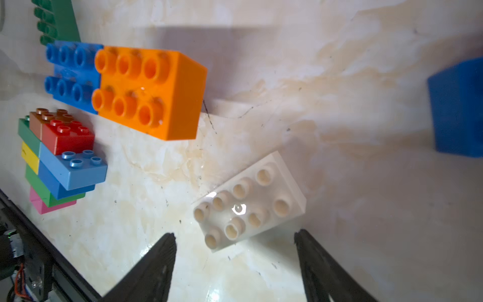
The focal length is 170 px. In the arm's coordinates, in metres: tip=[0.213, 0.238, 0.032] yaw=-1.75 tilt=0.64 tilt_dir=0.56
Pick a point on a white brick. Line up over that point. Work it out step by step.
White brick: at (250, 201)
Going straight down, the gripper lands at: (238, 241)
Gap right in the picture: about 0.006 m
Gap up in the picture: about 0.022 m
Picture right, in the arm's axes = (cos(yaw), sin(yaw)) = (cos(-1.75), sin(-1.75)) = (-0.178, -0.984)
Picture up, in the arm's axes = (-sin(yaw), cos(yaw)) = (0.984, -0.178)
Move = gap right * picture right + gap up * picture up = 0.006 * (-0.178, -0.984) + 0.022 * (0.984, -0.178) = (0.021, -0.010) m
New position = tip + move = (0.213, 0.238) + (0.021, -0.010) = (0.234, 0.228) m
Length of the move = sqrt(0.021^2 + (-0.010)^2) = 0.023 m
Lined up before the move (within 0.02 m)? 0.023 >= 0.02, so no
